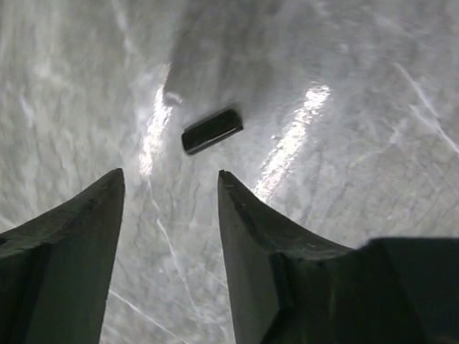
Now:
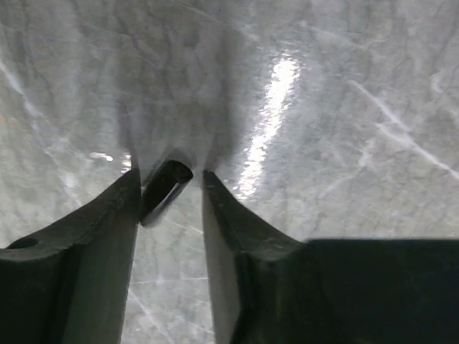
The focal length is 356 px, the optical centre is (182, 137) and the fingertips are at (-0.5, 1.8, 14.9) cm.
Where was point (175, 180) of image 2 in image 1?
[232, 125]
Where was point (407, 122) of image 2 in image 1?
[437, 108]
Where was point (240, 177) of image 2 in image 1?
[286, 135]
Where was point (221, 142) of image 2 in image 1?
[278, 100]
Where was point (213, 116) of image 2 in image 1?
[276, 75]
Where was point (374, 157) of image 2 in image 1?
[403, 136]
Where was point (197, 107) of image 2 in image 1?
[264, 66]
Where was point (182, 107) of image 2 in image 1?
[252, 64]
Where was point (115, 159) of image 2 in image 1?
[184, 101]
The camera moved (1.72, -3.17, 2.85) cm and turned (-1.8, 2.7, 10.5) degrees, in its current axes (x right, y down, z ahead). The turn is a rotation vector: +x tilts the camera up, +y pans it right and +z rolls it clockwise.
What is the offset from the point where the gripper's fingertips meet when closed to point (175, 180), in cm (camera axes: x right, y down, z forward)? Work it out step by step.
Same point in image 1: (232, 125)
Lens distortion: small
Corrected for the turn = (232, 125) rotated by (1.8, -2.7, -10.5) degrees = (211, 107)
Parallax in y = 107 − 180 = -73 px
Pixels from centre = 107 − 137 = -30 px
Depth = (focal length × move down − pixels from centre × move ahead) / parallax = (356 × (-3.17) − (-30) × 2.85) / (-73) = (-1128.52 − (-85.5)) / (-73) = -1043.02 / (-73) = 14.3 cm
Right of the camera = (x − centre x) × depth / focal length = (175 − 182) × 14.3 / 356 = -0.3 cm
Down from the camera = (y − centre y) × depth / focal length = (180 − 137) × 14.3 / 356 = 1.7 cm
From the fingertips = (right, down, depth) − fingertips = (-0.3, 1.7, 14.3) − (-0.5, 1.8, 14.9) = (0.2, -0.1, -0.6) cm
If I closed now, would that point be between the fingertips? yes
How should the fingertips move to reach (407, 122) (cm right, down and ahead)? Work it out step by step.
Same point in image 1: (437, 108)
Lens distortion: small
Corrected for the turn = (437, 108) rotated by (1.8, -2.7, -10.5) degrees = (404, 55)
Parallax in y = 55 − 122 = -67 px
Pixels from centre = 55 − 137 = -82 px
Depth = (focal length × move down − pixels from centre × move ahead) / parallax = (356 × (-3.17) − (-82) × 2.85) / (-67) = (-1128.52 − (-233.7)) / (-67) = -894.82 / (-67) = 13.4 cm
Right of the camera = (x − centre x) × depth / focal length = (407 − 182) × 13.4 / 356 = 8.5 cm
Down from the camera = (y − centre y) × depth / focal length = (122 − 137) × 13.4 / 356 = -0.6 cm
From the fingertips = (right, down, depth) − fingertips = (8.5, -0.6, 13.4) − (-0.5, 1.8, 14.9) = (9.0, -2.4, -1.5) cm
If I closed now, would that point be between the fingertips? no
